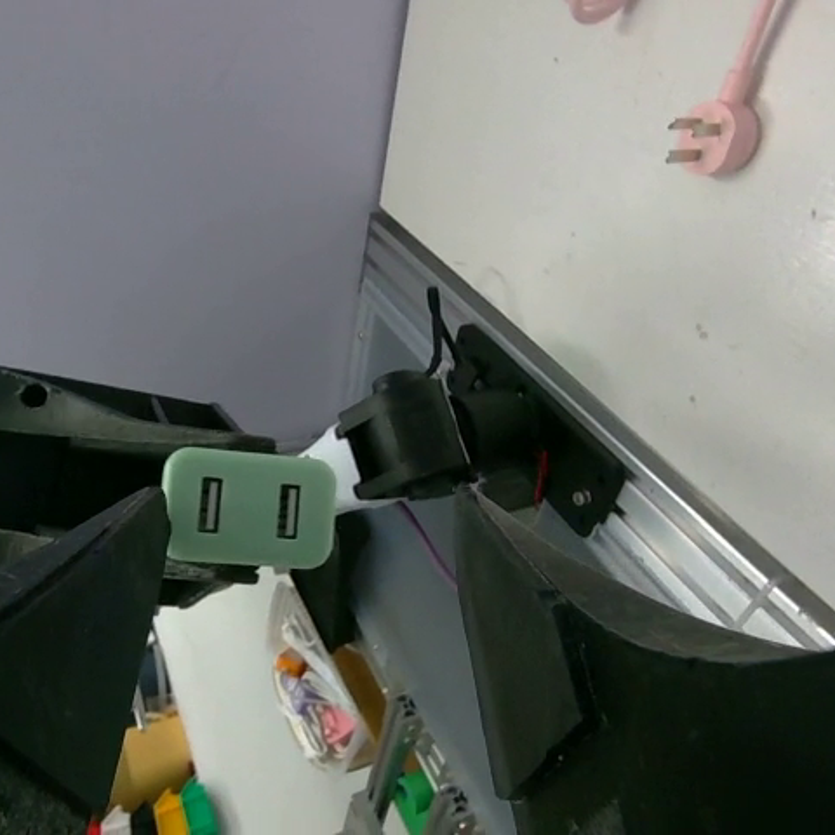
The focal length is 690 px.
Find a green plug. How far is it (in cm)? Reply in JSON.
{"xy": [249, 508], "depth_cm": 15.6}
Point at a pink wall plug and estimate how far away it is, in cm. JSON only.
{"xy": [710, 131], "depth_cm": 33.7}
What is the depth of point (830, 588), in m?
0.343
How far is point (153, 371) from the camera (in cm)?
73.3
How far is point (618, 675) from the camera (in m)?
0.060
